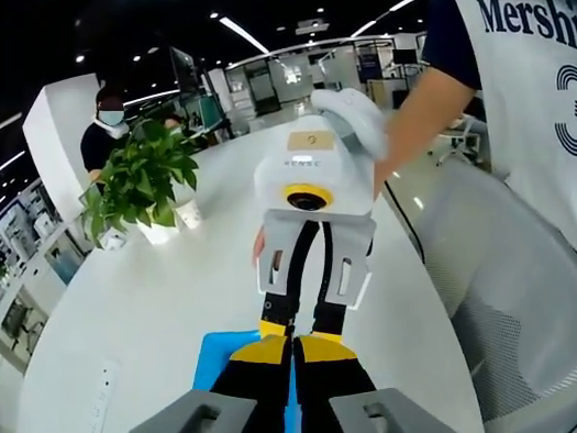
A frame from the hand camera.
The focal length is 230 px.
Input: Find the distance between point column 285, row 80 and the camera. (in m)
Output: Roughly 5.16 metres
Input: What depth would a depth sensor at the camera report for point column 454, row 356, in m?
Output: Roughly 0.19 metres
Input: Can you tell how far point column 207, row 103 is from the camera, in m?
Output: Roughly 1.52 metres
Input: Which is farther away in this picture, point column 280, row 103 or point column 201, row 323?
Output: Point column 280, row 103
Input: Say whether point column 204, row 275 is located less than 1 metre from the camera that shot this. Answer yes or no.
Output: Yes
